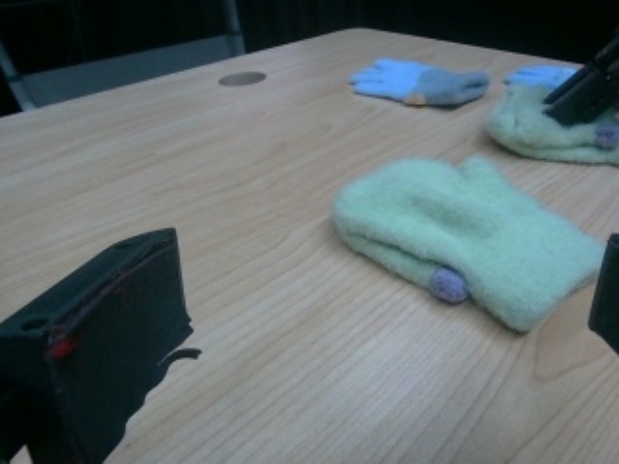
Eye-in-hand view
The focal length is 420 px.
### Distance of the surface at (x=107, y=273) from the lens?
About 7.2 cm

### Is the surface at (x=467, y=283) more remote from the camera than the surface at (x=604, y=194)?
Nope

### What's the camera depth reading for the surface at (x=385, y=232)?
About 18.3 cm

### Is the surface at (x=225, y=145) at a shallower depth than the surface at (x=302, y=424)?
Nope

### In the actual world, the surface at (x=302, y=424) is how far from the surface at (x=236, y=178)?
About 17.3 cm

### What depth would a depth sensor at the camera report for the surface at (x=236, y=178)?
About 27.3 cm

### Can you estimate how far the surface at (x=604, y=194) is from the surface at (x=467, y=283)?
About 12.5 cm

